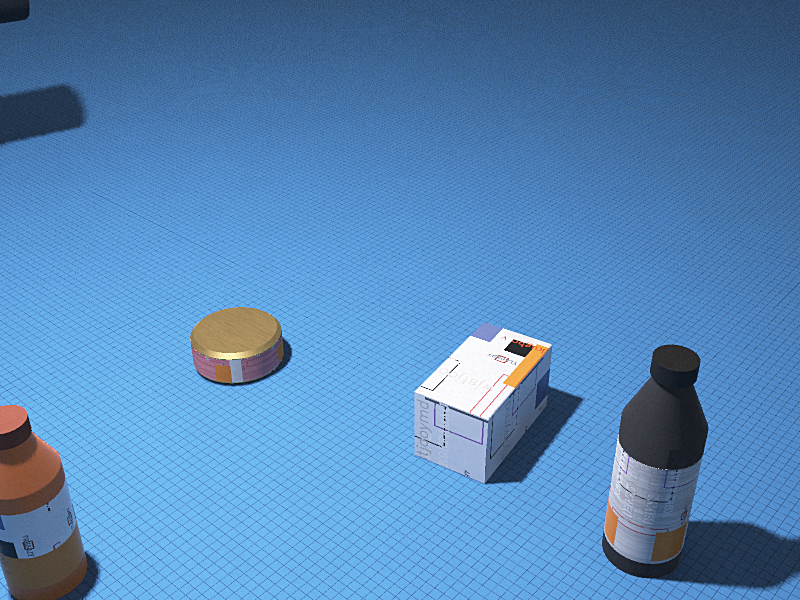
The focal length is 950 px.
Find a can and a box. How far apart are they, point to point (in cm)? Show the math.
Can: pixel (237, 345), depth ≈ 86.6 cm
Box: pixel (481, 401), depth ≈ 74.3 cm
Difference across the image ≈ 21.5 cm
Depth difference = 86.6 - 74.3 = 12.3 cm
Straight-line distance = sqrt(difference across the image^2 + depth difference^2) = sqrt(21.5^2 + 12.3^2) = 24.8 cm
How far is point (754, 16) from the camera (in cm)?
187.8
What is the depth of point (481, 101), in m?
1.49
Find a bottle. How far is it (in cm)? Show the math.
Position in the image: (656, 467)
Edges: (616, 452), (699, 469)
Span in the image = sqrt((699 - 616)^2 + (469 - 452)^2) = 85 px
True span ≈ 5.5 cm
Depth = focal length * true span / span in the image = 950 * 5.5 / 85 = 61.5 cm
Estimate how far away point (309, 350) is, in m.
0.92
